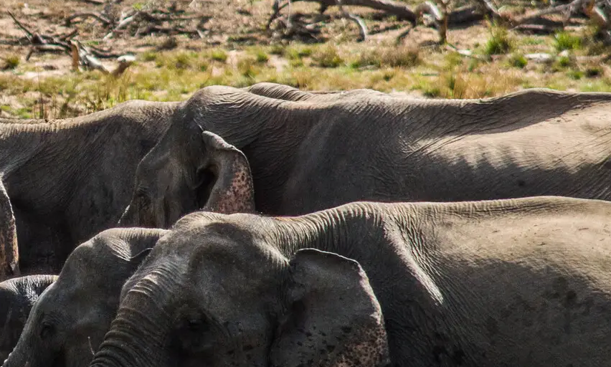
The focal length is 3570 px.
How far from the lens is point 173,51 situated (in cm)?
3286

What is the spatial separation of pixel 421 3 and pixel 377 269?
24.5 meters

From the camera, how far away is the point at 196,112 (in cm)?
1736

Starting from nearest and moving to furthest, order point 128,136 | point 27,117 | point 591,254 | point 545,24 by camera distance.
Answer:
1. point 591,254
2. point 128,136
3. point 27,117
4. point 545,24

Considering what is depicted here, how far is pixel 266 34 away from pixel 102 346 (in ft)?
74.3

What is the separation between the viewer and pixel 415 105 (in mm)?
16409

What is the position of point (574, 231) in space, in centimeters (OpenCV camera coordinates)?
(89, 16, 1183)

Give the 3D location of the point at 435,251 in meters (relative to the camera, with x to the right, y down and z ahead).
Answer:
(0.44, 0.23, 12.08)

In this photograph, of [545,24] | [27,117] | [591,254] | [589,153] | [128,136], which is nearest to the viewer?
[591,254]

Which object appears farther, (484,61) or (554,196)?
(484,61)

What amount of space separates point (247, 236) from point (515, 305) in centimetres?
100

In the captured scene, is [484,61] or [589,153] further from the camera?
[484,61]

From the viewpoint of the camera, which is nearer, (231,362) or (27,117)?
(231,362)

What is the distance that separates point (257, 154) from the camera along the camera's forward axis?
17254 millimetres

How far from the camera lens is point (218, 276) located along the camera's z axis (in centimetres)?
1187

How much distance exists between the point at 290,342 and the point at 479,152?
3.56 metres

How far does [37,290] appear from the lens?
1446 centimetres

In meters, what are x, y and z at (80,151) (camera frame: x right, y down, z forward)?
(-1.15, -0.16, 18.32)

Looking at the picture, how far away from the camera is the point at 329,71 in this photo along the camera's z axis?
30.3 meters

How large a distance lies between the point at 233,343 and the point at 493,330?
2.94ft

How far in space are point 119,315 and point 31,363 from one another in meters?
0.86

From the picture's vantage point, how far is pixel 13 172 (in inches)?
711

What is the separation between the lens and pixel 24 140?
18379 millimetres
